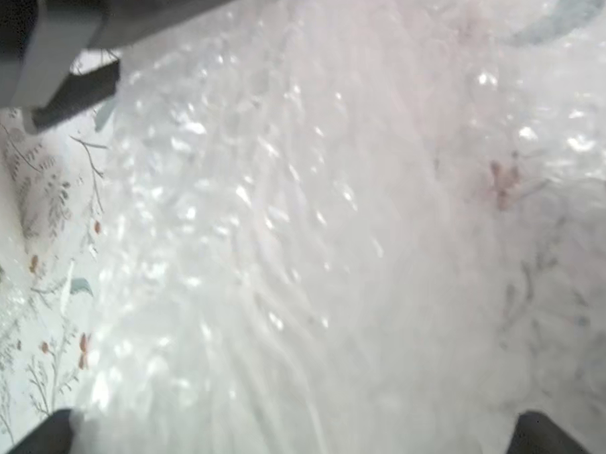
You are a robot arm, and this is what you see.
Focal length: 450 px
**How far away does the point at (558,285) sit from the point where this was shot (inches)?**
5 inches

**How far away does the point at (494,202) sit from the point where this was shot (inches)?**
5 inches

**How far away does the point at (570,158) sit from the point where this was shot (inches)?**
5 inches

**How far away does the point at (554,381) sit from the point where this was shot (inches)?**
5 inches

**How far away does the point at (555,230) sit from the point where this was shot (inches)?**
5 inches

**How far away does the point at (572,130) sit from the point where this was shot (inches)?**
5 inches

